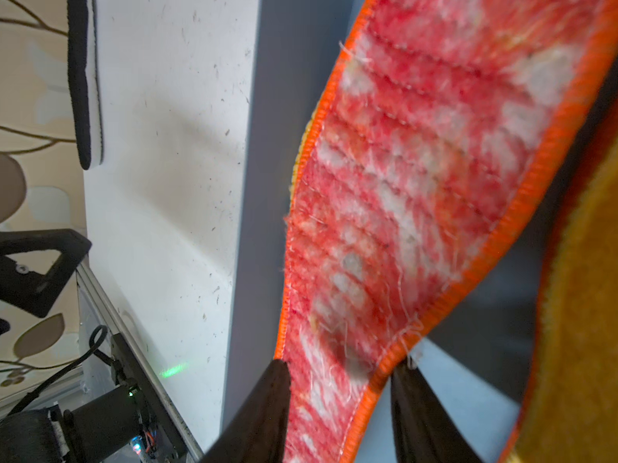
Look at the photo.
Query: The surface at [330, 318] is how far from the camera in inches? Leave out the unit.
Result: 4.2
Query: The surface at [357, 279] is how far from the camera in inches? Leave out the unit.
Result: 3.8
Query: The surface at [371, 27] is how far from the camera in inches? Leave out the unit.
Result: 3.2
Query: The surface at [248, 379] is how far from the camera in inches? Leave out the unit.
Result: 6.1
